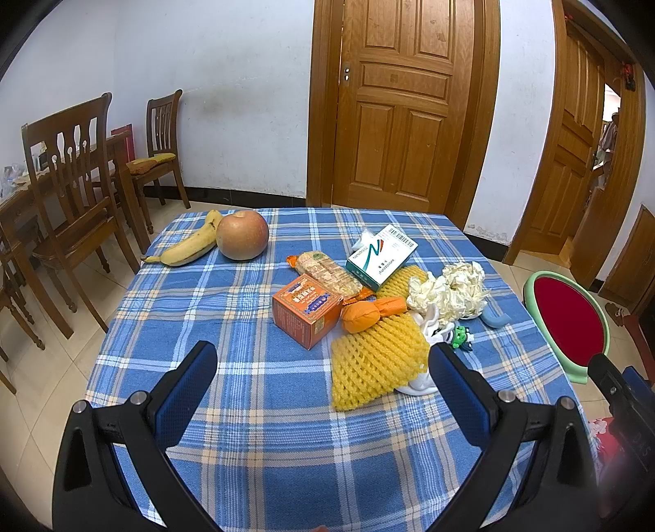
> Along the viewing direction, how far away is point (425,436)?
16.4cm
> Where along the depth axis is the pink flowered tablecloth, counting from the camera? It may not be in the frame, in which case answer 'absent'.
absent
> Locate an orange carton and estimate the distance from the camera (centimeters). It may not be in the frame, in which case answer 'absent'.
(306,310), 21.3cm
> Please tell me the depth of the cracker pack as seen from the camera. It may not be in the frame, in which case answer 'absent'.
29.0cm
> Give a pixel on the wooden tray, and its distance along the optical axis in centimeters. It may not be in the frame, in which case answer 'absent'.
absent
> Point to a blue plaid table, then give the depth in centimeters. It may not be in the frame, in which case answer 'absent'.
(245,310), 26.5cm
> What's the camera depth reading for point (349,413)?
18.3cm
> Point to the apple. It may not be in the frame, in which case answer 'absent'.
(242,234)
